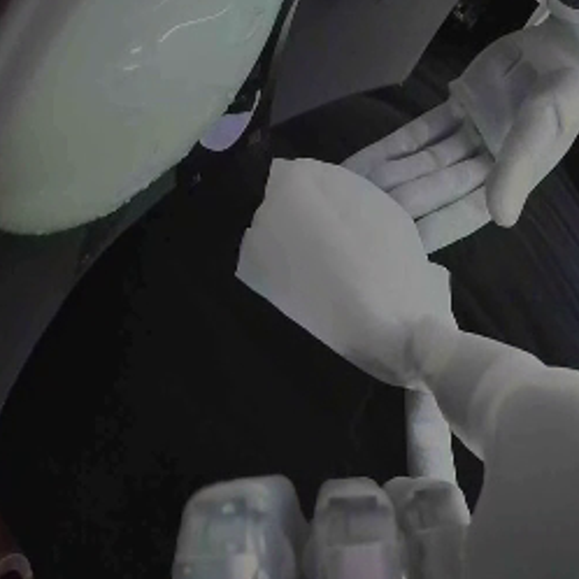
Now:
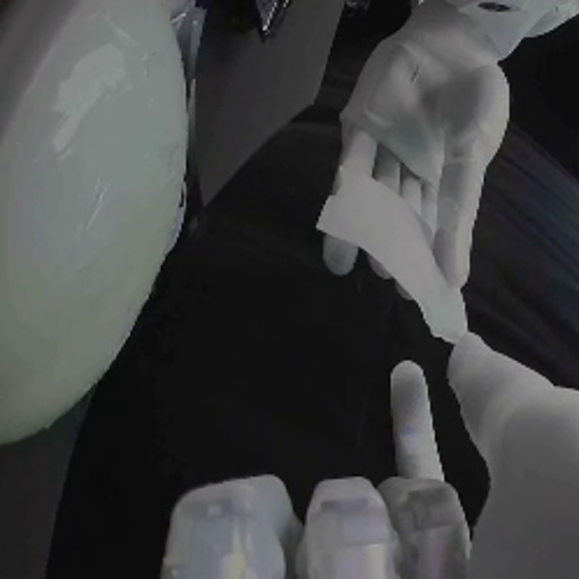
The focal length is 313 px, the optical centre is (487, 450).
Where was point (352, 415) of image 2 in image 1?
[353, 397]
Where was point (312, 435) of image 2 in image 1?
[309, 401]
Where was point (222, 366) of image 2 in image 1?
[241, 293]
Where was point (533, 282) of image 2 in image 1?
[559, 344]
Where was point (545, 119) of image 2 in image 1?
out of view
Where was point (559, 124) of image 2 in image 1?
out of view
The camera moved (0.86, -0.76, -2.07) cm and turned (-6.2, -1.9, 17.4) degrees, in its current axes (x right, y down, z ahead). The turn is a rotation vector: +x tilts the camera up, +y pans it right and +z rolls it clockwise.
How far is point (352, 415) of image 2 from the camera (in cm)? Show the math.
In image 1: (353, 397)
Lens distortion: too large to triangulate
Estimated depth ≈ 63.4 cm
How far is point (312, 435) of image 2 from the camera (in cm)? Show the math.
In image 1: (309, 401)
Lens distortion: too large to triangulate
Estimated depth ≈ 56.8 cm
